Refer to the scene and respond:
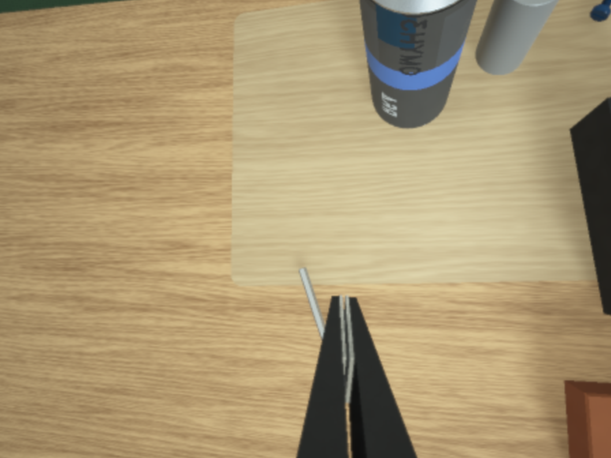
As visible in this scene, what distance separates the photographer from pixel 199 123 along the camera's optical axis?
31.4 centimetres

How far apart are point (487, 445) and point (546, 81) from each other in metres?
0.241

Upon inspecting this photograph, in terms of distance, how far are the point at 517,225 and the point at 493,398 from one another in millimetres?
111

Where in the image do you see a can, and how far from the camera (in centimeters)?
(415, 30), 16.2 centimeters

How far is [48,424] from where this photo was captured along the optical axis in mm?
313

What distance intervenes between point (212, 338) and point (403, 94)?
0.694 feet

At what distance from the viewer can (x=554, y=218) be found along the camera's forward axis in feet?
0.817

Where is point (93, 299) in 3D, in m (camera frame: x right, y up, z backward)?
(-0.166, -0.055, -0.317)

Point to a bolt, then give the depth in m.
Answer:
(604, 8), 0.246 m

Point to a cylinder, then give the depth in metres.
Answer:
[520,11], 0.203 metres

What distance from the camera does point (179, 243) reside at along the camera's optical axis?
12.06 inches

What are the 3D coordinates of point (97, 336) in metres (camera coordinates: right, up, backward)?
(-0.160, -0.082, -0.312)

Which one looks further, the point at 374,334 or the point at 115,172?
the point at 115,172

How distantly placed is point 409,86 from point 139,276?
0.239 metres

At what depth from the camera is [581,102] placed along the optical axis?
0.830 ft

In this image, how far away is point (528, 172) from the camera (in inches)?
10.07

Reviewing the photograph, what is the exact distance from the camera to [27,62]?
36.0 centimetres

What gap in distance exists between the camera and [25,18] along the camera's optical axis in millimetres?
366
